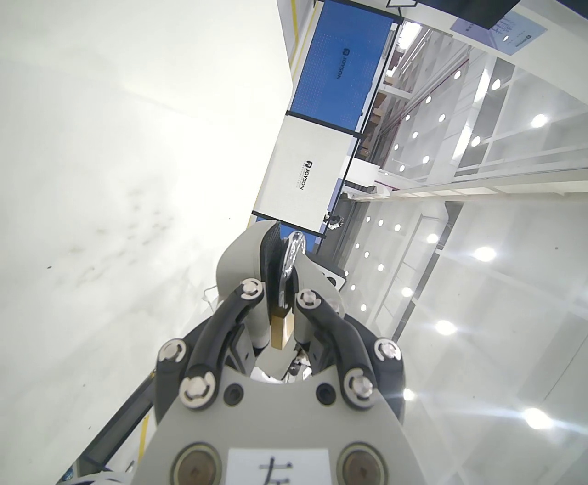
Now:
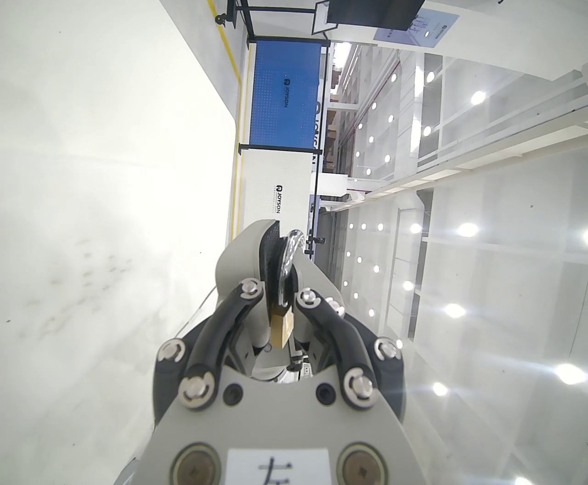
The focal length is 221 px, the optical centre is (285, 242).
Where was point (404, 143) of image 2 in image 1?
[447, 148]
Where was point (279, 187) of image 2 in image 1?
[309, 163]
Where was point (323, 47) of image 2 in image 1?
[394, 24]
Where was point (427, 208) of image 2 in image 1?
[450, 221]
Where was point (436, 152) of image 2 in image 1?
[478, 166]
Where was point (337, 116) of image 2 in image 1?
[386, 101]
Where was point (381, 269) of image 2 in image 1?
[385, 269]
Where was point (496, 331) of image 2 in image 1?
[480, 358]
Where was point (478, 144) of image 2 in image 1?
[524, 170]
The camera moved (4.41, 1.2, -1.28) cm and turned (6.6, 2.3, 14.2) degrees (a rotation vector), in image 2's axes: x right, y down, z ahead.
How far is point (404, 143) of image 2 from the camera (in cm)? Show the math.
In image 1: (447, 148)
Lens distortion: too large to triangulate
Estimated depth ≈ 445.3 cm
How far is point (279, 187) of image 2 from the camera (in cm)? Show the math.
In image 1: (309, 163)
Lens distortion: small
Corrected for the turn = (309, 163) rotated by (-6.6, -2.3, -14.2) degrees = (283, 188)
Shift in x = 283 - 279 = 4 px, too small to triangulate
Estimated depth ≈ 286.1 cm
